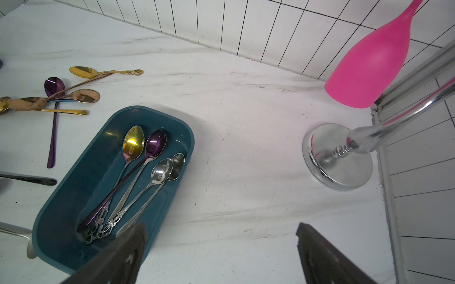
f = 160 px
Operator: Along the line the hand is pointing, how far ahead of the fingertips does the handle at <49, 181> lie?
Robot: approx. 6.7 in
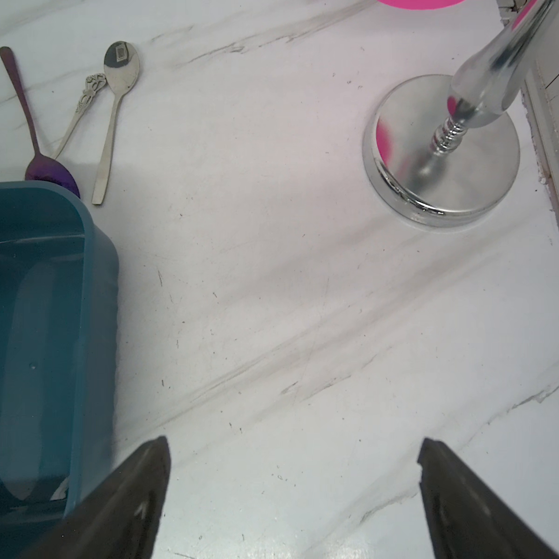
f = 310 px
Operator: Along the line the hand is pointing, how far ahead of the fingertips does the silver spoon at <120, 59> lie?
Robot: approx. 12.6 in
